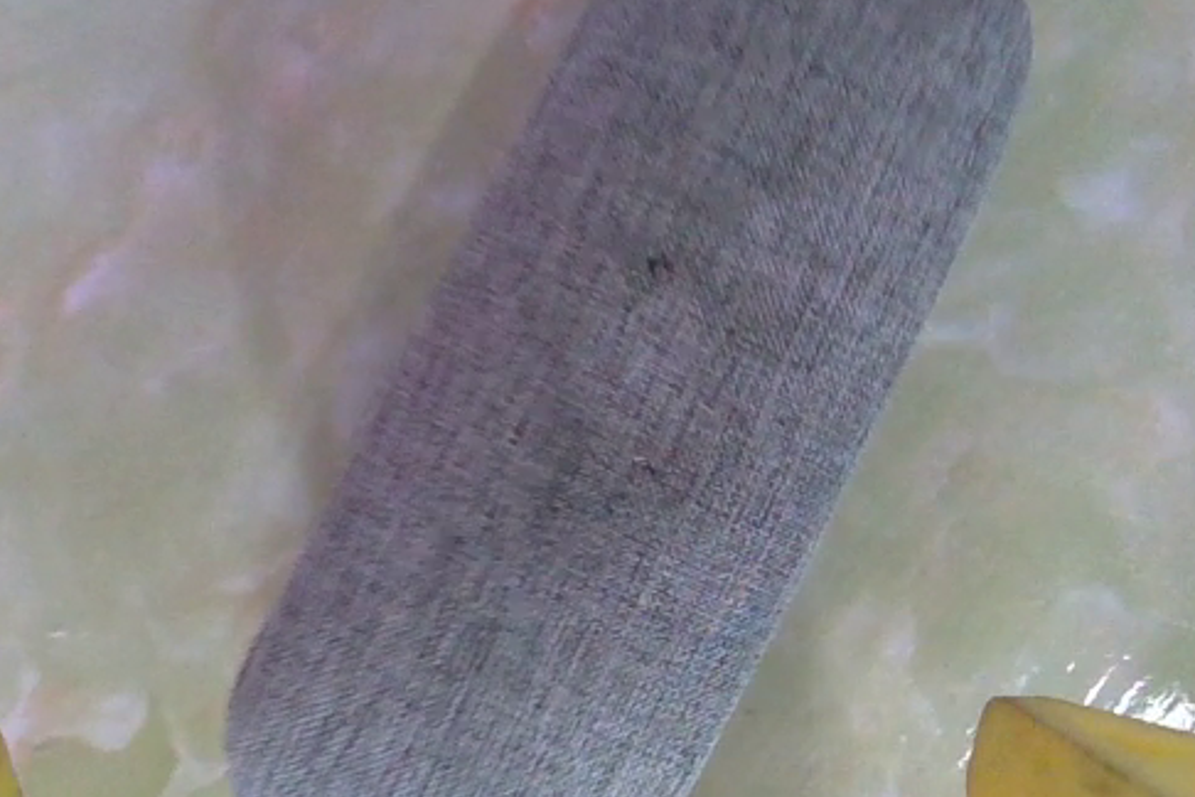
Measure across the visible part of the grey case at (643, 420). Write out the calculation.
Physical size ≈ 5.8 cm
Edge pixels: (427, 312), (828, 513)
Apparent size = √((828 - 427)² + (513 - 312)²) = 449 px
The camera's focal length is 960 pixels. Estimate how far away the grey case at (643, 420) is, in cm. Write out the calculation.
Distance = focal length × physical size / apparent size = 960 × 5.8 / 449 = 12.4 cm
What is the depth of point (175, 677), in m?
0.16
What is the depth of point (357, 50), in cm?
16.7
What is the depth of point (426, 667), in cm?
12.2
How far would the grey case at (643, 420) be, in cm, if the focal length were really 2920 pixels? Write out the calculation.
Distance = focal length × physical size / apparent size = 2920 × 5.8 / 449 = 37.7 cm
